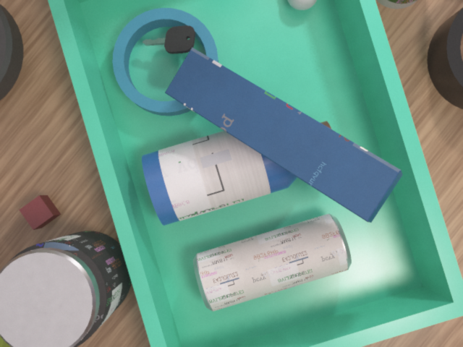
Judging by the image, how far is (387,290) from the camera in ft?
1.698

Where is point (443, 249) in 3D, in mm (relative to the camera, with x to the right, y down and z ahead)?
(174, 62, 447)

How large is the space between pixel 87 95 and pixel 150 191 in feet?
0.310

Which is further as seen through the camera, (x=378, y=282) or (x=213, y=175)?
(x=378, y=282)

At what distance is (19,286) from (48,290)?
0.82 inches

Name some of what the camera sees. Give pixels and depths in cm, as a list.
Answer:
- jar [61, 290]: 38.7 cm
- bottle [209, 176]: 45.5 cm

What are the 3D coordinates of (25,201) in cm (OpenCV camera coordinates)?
(-19.7, 2.7, 52.2)

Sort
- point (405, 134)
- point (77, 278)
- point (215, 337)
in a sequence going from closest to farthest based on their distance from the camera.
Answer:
1. point (77, 278)
2. point (405, 134)
3. point (215, 337)

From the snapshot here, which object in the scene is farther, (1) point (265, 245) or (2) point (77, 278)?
(1) point (265, 245)

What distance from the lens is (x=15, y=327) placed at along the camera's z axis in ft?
1.269

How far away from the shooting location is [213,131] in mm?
521

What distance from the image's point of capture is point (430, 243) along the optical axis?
0.460 metres

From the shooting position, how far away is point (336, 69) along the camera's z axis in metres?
0.523

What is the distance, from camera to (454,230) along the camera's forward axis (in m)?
0.522

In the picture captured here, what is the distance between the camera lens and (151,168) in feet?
1.507

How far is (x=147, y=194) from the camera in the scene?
52.0 centimetres

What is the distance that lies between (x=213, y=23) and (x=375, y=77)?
0.163 meters

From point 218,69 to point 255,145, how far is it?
0.230ft
